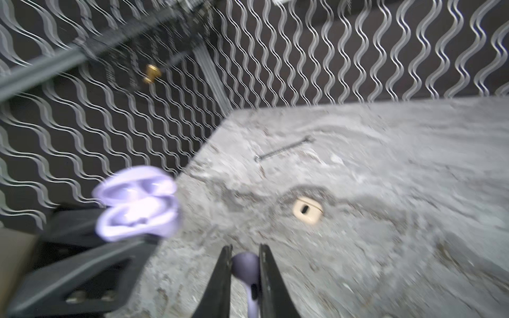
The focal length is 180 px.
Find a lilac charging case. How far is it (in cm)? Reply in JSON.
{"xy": [136, 193], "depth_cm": 12.0}
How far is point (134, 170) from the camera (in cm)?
11.9
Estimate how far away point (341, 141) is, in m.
0.46
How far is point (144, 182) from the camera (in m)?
0.12
